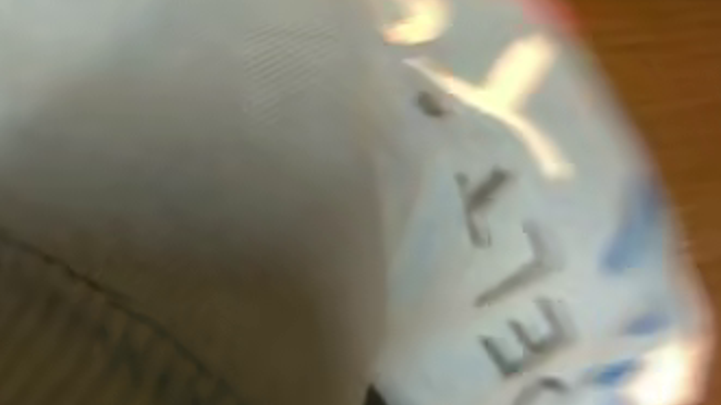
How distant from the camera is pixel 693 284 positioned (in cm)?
39.8

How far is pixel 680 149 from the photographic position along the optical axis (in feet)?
1.373

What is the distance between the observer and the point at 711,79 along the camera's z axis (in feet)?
1.446

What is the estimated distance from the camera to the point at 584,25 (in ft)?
1.357

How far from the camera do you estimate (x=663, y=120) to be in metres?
0.419

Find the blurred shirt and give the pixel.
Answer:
(92, 138)

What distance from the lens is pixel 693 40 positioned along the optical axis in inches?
17.47
